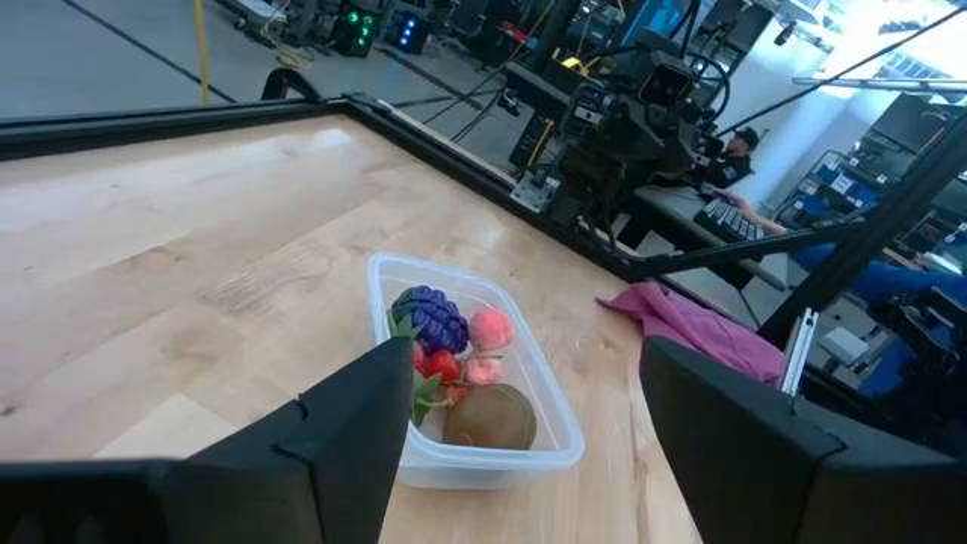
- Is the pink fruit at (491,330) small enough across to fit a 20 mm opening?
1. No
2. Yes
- 1.
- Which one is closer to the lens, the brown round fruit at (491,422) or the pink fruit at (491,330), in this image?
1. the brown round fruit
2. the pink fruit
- 1.
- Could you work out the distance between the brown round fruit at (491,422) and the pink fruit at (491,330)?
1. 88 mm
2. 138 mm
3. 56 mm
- 1.
